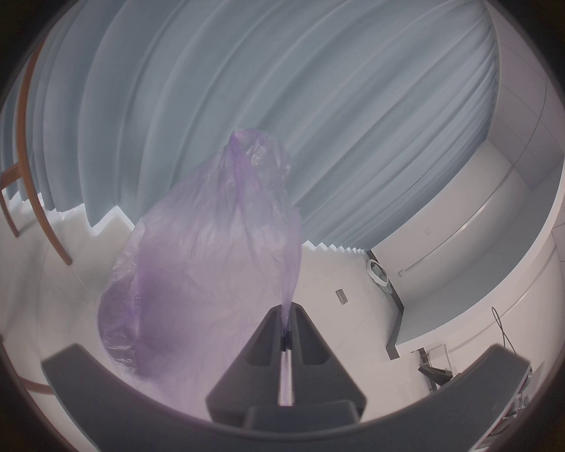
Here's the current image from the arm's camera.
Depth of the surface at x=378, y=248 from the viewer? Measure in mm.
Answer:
~1857 mm
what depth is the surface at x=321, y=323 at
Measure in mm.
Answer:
~752 mm
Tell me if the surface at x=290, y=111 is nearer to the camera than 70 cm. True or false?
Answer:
true
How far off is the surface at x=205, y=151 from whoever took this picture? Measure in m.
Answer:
~0.373 m
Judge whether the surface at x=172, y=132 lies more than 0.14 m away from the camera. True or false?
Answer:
true
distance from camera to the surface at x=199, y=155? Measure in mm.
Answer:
~382 mm
